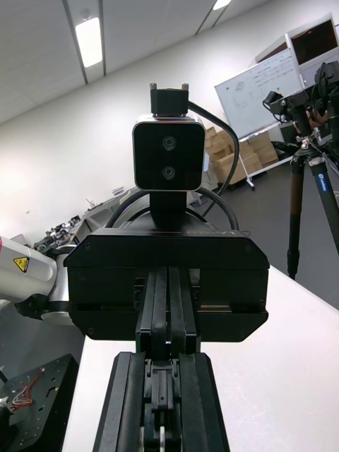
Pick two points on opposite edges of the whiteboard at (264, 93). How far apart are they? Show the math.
Actual span: about 126.9 cm
Opposite edges: (225, 114), (299, 76)
Span in the image = sqrt((299 - 225)^2 + (114 - 76)^2) = 83 px
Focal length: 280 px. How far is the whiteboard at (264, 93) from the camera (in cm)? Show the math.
Distance from the camera = focal length * actual span / span in the image = 280 * 126.9 / 83 = 428.1 cm
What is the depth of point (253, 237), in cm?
293.1
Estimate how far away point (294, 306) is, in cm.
72.5
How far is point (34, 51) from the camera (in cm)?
333.8
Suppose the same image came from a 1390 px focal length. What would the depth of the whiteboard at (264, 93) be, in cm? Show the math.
Distance from the camera = focal length * actual span / span in the image = 1390 * 126.9 / 83 = 2125.2 cm
